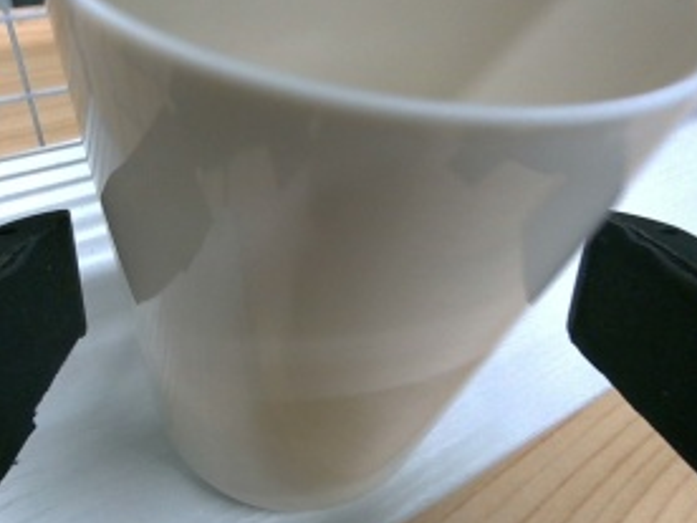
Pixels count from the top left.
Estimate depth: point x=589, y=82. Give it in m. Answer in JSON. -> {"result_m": 0.080}
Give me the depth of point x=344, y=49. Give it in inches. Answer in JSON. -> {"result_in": 4.1}
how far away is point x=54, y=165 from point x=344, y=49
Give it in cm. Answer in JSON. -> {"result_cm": 11.6}
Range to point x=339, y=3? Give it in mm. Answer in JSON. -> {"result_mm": 97}
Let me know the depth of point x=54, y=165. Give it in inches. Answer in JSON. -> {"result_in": 6.6}
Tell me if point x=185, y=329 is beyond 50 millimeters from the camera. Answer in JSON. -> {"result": true}
